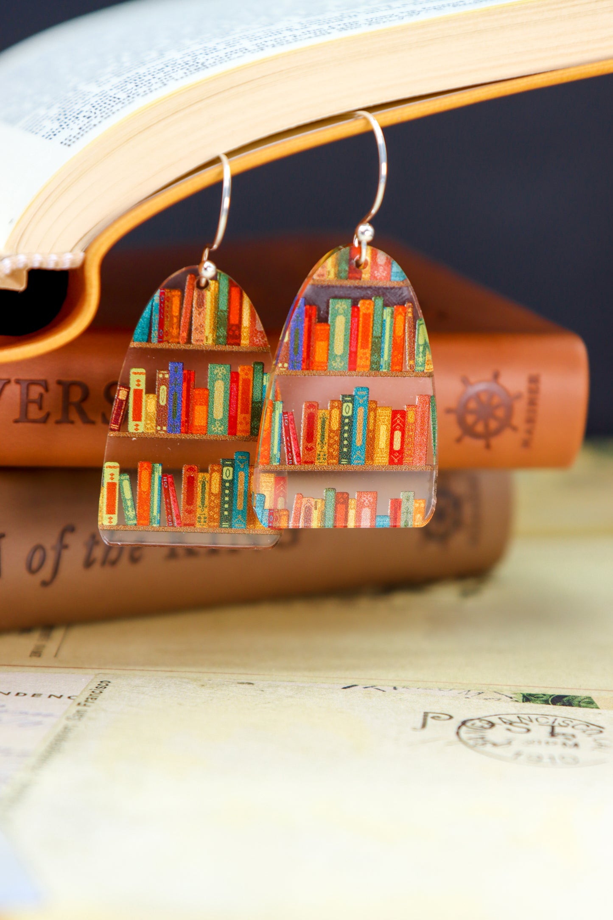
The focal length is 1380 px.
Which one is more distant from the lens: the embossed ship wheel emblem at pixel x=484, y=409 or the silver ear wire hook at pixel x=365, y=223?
the embossed ship wheel emblem

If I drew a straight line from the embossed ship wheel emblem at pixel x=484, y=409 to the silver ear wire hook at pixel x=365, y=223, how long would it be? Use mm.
41mm

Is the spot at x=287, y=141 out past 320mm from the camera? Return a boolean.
false

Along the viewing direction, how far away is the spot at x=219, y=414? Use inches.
7.1in

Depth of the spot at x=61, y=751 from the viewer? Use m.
0.159m

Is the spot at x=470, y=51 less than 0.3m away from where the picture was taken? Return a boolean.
true

